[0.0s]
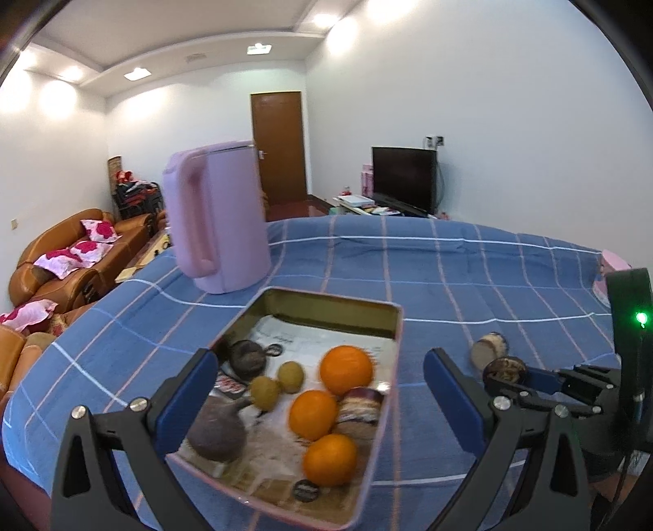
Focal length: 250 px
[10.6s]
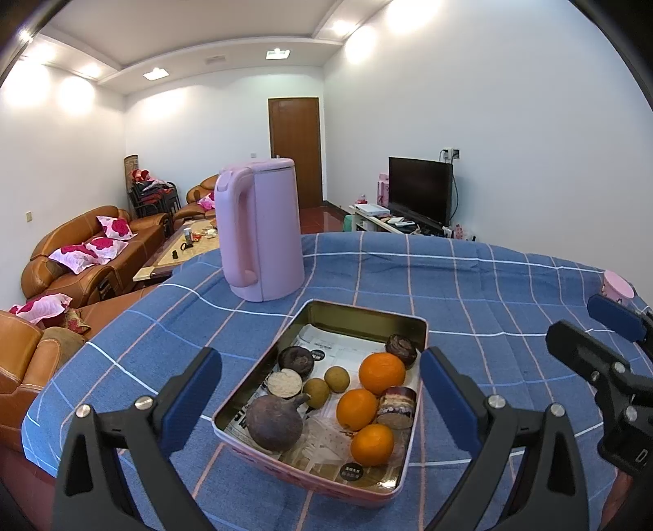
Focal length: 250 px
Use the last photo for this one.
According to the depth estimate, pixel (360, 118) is 2.59 meters from the camera.
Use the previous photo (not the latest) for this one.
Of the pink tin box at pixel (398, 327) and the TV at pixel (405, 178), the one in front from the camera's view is the pink tin box.
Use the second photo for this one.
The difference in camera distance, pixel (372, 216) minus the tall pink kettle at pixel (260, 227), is 1.74 meters.
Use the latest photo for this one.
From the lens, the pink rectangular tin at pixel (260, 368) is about 0.22 meters away.
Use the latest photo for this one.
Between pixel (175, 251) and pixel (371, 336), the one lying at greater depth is pixel (175, 251).
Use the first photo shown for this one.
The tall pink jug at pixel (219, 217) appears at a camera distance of 0.30 meters.
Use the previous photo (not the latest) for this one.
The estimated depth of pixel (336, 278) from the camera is 0.37 meters.
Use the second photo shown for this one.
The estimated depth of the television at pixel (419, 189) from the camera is 1.71 meters.
